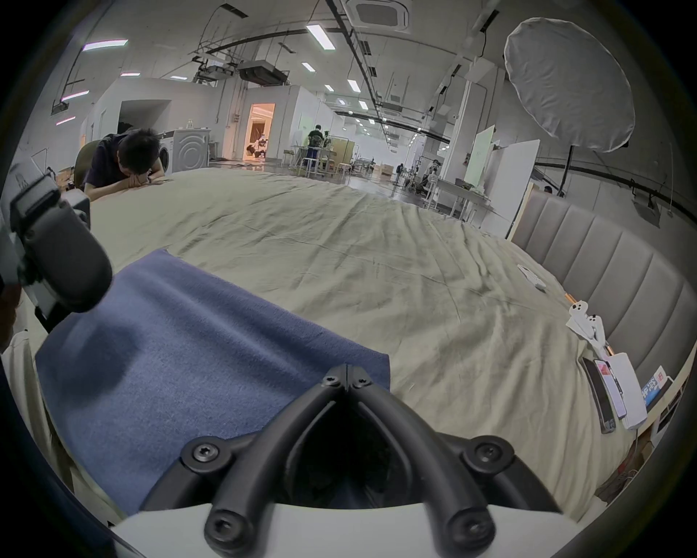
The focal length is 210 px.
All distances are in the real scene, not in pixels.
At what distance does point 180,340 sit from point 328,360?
118 millimetres

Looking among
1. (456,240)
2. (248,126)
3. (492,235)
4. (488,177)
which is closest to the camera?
(456,240)

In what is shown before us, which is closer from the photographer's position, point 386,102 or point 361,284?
point 361,284

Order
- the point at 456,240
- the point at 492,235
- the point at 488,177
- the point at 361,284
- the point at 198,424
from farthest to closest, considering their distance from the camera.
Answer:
the point at 488,177 > the point at 492,235 > the point at 456,240 > the point at 361,284 > the point at 198,424

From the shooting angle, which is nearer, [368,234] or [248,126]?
[368,234]

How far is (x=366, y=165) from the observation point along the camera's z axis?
19.960 ft

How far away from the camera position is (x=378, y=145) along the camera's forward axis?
6.00 m

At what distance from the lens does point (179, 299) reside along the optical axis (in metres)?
0.14

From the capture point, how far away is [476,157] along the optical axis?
3.19 meters

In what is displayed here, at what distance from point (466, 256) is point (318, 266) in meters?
0.38

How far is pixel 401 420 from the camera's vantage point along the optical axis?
0.06 m

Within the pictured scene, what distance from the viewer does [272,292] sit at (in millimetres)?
199

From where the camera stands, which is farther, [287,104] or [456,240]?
[287,104]

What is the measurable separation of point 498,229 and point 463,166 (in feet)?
11.12

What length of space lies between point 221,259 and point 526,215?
1296 mm

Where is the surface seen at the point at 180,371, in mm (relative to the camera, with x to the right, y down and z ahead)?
(-120, 65, 105)

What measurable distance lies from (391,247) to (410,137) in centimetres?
737.6

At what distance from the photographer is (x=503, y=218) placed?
88.93 inches

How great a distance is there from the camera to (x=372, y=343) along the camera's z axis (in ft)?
0.57

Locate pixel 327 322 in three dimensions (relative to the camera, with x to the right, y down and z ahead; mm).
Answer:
(-19, 39, 184)

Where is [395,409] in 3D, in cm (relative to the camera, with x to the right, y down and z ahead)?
(1.7, 4.6, 6.2)

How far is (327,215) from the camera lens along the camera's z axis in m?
0.45

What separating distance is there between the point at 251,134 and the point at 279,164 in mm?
1971
